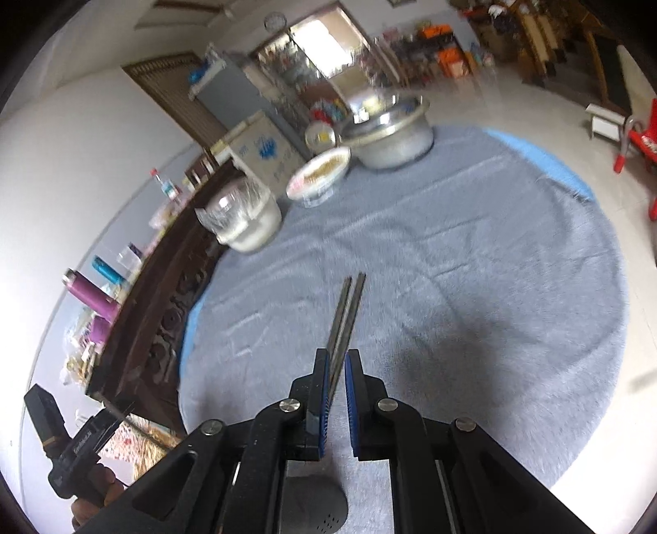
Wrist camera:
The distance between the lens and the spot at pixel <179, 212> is 0.649 m.
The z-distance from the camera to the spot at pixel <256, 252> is 0.600 m.
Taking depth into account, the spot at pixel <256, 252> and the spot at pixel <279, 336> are 0.295 m apart.
